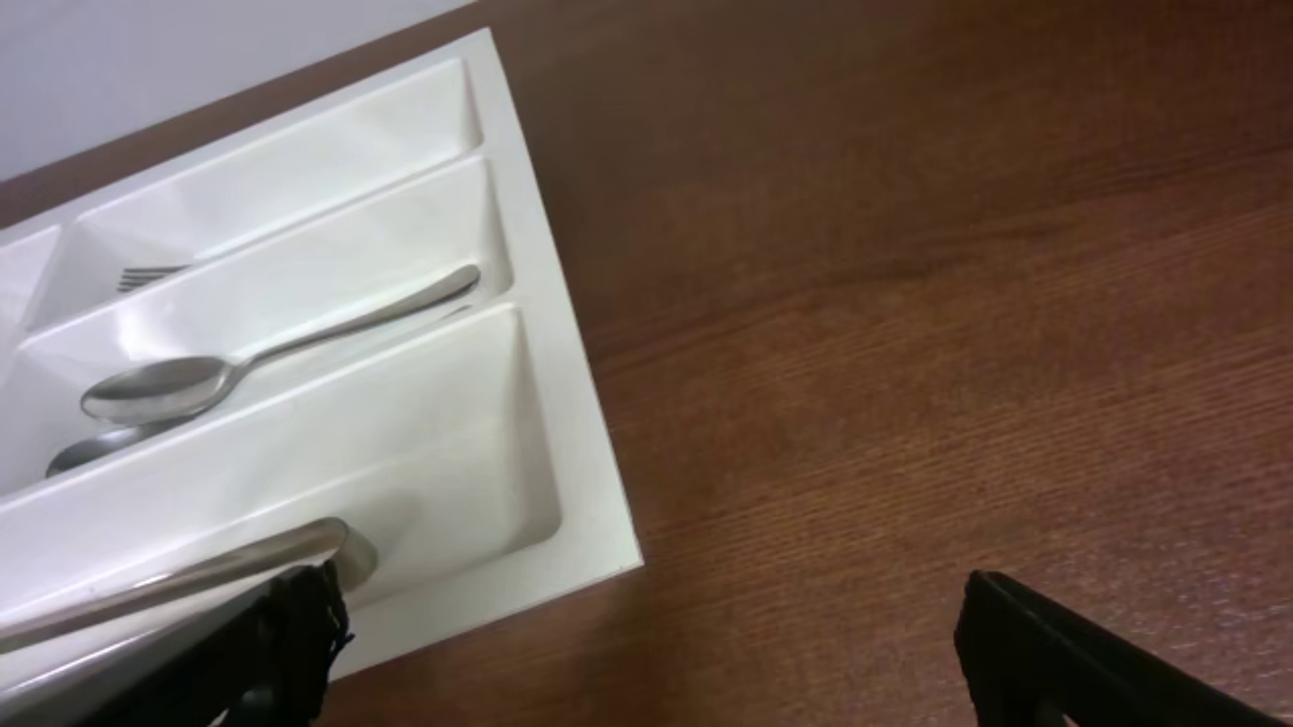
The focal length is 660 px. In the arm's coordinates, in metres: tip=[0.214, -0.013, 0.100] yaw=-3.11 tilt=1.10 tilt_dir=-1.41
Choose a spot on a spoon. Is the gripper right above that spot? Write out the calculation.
Spoon: at (168, 390)
Going straight down, the gripper lands at: (740, 725)
Gap right in the image ≈ -0.257 m
Gap up in the image ≈ 0.144 m
Image right, in the arm's axes = (cos(yaw), sin(yaw)) = (cos(-3.11), sin(-3.11)) = (-1.000, -0.032)
Image up, in the arm's axes = (-sin(yaw), cos(yaw)) = (0.032, -1.000)
Move = gap right * image right + gap up * image up = -0.257 * (-1.000, -0.032) + 0.144 * (0.032, -1.000) = (0.262, -0.136) m
Goal = tip + move = (0.214, -0.013) + (0.262, -0.136) = (0.476, -0.149) m
Distance to move = sqrt(0.262^2 + (-0.136)^2) = 0.295 m
Lined up (within 0.02 m)? 0.295 >= 0.02, so no
